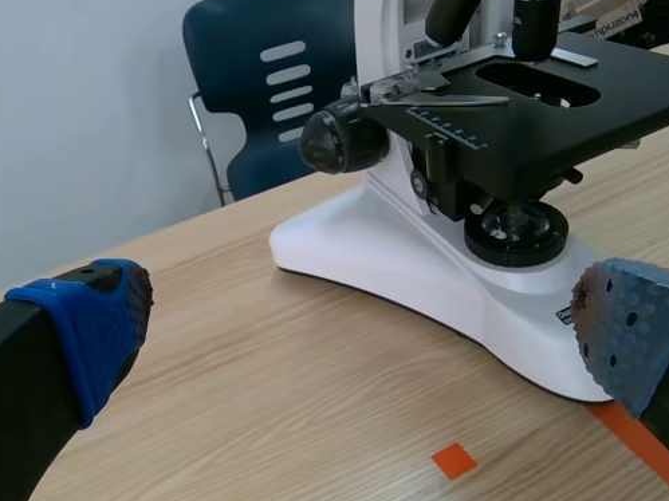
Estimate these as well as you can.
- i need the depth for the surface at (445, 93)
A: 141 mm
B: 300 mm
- B
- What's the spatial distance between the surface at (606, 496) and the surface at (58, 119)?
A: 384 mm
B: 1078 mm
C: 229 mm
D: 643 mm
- B
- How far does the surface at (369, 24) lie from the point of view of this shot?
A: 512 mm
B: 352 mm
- B
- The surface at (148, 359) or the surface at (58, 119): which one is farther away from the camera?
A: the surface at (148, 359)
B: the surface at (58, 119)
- B
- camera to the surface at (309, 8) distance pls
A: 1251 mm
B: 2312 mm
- A
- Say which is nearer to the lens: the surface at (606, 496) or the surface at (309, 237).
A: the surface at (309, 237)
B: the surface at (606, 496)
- B
